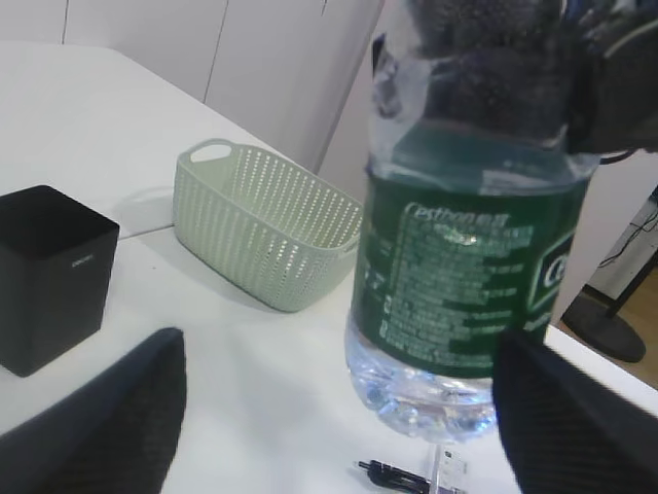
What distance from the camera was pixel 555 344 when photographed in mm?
656

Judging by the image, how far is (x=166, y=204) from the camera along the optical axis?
61.7 centimetres

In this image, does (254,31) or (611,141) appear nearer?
(611,141)

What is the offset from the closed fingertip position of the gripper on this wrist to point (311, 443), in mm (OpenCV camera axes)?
(-17, 132, 271)

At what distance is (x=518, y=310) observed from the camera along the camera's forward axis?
0.108 metres

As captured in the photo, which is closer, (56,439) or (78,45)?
(56,439)

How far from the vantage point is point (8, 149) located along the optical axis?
23.29 inches

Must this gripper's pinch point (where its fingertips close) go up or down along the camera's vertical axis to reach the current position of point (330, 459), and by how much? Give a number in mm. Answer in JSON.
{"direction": "down", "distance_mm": 142}

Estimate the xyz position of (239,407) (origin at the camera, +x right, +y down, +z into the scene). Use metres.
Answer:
(-0.071, 0.138, 0.397)

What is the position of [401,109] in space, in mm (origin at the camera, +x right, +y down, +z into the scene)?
(14, -24, 101)

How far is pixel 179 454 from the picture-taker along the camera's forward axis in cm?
34.5

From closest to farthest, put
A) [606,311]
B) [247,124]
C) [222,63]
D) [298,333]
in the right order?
[298,333] → [222,63] → [247,124] → [606,311]

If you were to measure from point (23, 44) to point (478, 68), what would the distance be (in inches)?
40.34

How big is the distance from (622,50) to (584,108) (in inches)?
0.43

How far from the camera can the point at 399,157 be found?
10.3 centimetres

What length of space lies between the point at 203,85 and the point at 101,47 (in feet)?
0.945

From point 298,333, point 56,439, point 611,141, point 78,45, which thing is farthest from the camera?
point 78,45

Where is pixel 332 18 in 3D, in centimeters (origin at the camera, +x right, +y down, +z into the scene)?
(0.8, -63.2, 151.8)

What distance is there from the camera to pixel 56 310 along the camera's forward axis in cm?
34.1

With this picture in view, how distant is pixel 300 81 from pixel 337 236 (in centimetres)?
108.2

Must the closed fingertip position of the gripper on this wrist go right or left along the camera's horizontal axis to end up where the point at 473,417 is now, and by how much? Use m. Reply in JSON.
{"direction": "right", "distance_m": 0.031}

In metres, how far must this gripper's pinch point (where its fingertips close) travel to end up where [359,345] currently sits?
0.006

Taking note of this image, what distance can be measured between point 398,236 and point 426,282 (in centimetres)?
1.1

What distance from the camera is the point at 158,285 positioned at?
0.487 m

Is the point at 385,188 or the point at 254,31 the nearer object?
the point at 385,188

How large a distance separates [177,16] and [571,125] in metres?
1.181

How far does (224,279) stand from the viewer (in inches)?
20.89
